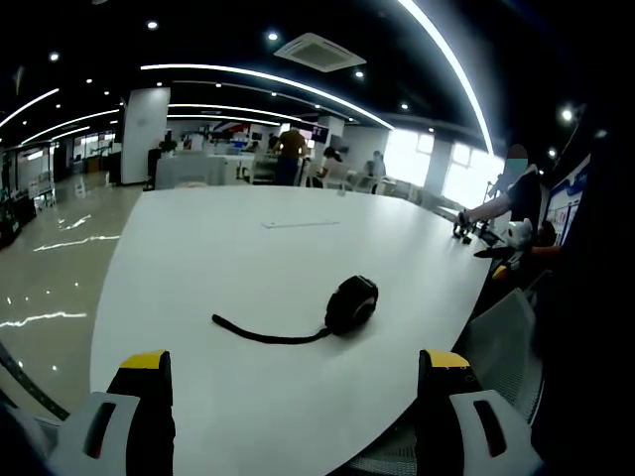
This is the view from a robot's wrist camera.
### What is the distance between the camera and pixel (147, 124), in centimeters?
~344.2 centimeters.

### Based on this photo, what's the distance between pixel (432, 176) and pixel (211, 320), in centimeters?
~565.1 centimeters.

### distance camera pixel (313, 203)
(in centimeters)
~102.2 centimeters.

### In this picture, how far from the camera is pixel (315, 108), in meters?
~5.746 meters.

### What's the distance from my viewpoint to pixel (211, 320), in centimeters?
~29.0 centimeters.

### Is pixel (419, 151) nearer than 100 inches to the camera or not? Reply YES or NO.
NO.

